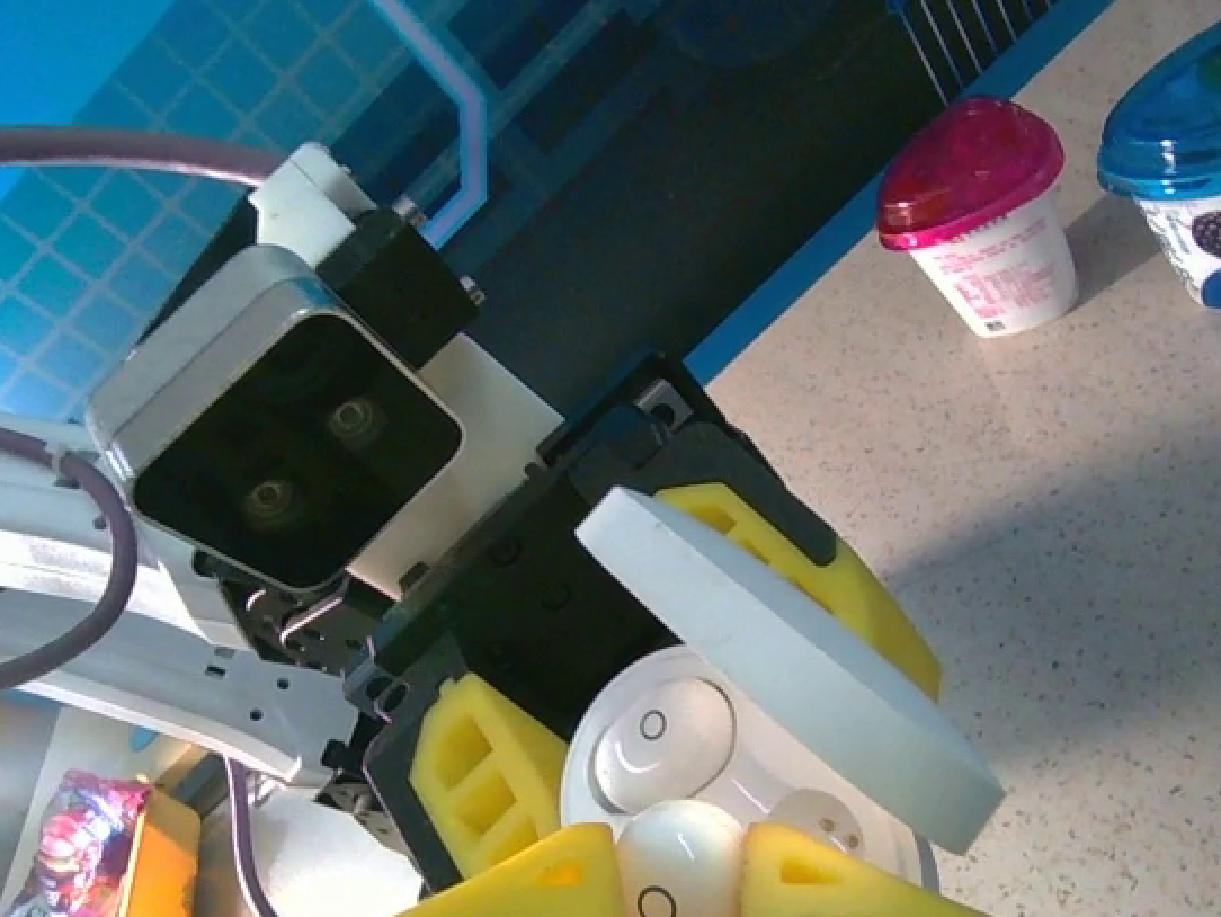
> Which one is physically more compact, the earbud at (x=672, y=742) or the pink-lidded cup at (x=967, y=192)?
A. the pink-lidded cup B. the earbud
B
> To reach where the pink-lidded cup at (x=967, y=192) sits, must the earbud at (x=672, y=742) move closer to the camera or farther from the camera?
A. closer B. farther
B
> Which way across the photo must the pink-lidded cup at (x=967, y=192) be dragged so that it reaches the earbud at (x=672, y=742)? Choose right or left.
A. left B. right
A
